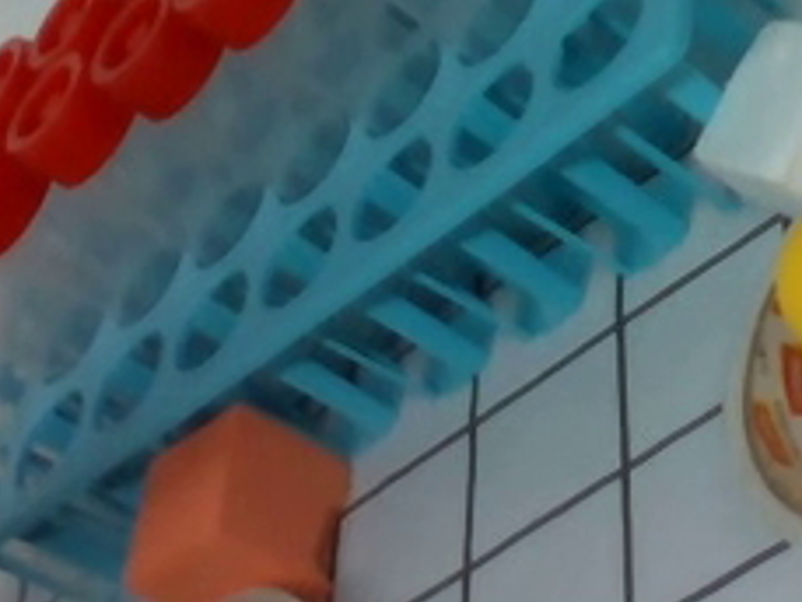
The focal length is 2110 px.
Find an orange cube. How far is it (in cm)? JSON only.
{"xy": [243, 498], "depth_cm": 43.0}
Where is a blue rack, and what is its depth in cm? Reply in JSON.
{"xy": [460, 218], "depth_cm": 40.4}
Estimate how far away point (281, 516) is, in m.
0.436
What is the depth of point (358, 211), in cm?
43.0
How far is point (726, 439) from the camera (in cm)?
38.0
